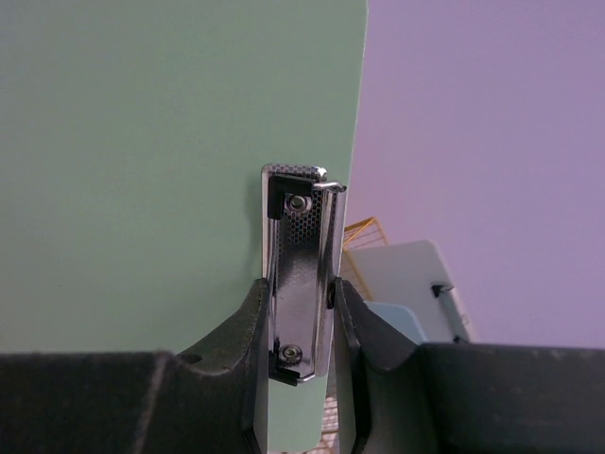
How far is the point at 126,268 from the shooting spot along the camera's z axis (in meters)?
0.153

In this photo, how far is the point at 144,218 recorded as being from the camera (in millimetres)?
144

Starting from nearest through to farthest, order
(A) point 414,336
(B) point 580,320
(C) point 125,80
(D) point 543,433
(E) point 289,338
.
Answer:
(D) point 543,433
(C) point 125,80
(E) point 289,338
(A) point 414,336
(B) point 580,320

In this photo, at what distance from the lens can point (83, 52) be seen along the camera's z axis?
0.121 m

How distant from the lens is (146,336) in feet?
0.547

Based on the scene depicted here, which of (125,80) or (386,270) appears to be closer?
(125,80)

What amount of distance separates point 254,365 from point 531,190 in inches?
23.25

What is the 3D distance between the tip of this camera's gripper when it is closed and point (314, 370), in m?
0.040

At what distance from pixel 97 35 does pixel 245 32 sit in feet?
0.158

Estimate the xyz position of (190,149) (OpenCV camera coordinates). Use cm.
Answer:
(-4.1, -2.8, 13.2)

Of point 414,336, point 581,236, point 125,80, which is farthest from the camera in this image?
point 581,236

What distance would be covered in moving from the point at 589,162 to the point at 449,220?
203 mm

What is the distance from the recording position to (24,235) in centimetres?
14.9

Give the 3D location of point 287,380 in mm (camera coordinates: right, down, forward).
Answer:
(-8, 65, 159)

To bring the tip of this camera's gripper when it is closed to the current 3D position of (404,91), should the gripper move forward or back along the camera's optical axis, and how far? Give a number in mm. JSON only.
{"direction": "forward", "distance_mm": 408}

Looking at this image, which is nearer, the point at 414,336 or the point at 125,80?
the point at 125,80

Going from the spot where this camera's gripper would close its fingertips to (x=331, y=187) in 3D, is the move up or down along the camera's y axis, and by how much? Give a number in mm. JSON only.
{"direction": "up", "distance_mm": 38}

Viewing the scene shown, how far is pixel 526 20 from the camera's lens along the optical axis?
47.9 centimetres

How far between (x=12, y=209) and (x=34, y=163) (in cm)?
2.3

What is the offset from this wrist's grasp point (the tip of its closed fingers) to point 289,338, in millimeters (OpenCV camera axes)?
(-5, 21, 5)

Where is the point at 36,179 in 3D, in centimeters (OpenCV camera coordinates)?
(-10.3, -1.9, 13.9)

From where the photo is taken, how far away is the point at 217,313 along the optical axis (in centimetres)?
16.0

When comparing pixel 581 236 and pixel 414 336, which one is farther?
pixel 581 236

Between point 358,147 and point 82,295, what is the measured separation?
511 millimetres

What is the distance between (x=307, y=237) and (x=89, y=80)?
0.092 meters

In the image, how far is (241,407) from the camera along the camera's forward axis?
0.065m

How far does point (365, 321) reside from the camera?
9.7 cm
